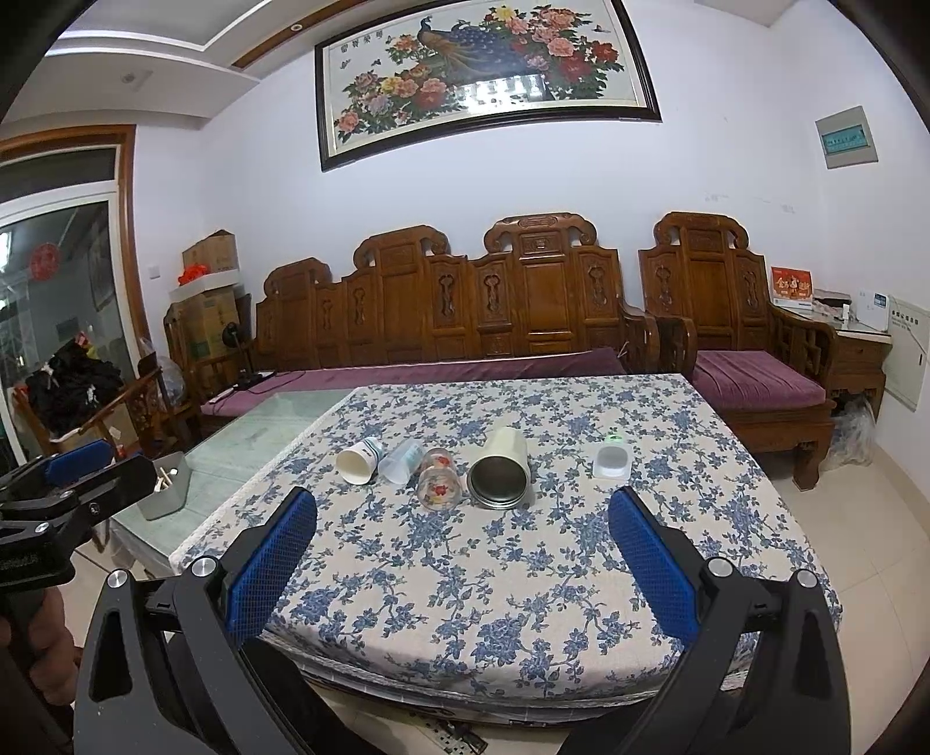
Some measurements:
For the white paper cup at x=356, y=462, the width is 6 cm.
